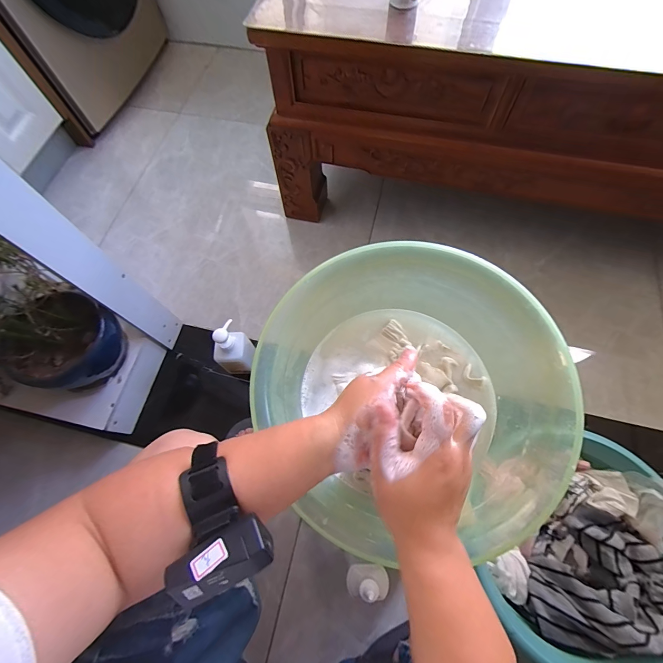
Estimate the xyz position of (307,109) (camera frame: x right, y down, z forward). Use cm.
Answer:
(-5.1, -47.6, 71.3)

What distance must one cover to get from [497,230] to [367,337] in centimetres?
71.6

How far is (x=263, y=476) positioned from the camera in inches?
10.64

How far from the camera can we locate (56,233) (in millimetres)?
519

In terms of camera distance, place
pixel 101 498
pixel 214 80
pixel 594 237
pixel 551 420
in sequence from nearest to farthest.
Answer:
pixel 101 498, pixel 551 420, pixel 594 237, pixel 214 80

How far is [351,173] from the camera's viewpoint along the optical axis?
1053mm

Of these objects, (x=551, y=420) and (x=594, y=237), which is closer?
(x=551, y=420)

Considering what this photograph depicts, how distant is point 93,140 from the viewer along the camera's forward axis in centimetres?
109.0

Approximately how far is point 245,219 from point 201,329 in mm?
371

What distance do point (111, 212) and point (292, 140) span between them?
646 millimetres

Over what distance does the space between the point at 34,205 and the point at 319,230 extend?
0.66 meters

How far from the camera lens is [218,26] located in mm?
1329

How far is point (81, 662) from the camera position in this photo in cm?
26.9

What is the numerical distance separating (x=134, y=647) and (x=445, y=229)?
1.11 meters

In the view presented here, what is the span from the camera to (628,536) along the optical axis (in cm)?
60.2

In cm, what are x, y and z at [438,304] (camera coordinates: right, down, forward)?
(16.5, -4.1, 51.3)

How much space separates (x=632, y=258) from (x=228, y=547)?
1259mm

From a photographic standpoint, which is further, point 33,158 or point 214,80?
point 214,80

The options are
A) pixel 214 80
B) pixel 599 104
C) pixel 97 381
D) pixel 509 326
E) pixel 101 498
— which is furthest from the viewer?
pixel 214 80

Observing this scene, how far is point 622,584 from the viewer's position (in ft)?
1.90

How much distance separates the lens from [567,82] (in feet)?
1.88

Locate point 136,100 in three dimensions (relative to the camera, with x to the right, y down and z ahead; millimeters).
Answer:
(-691, -816, 1178)
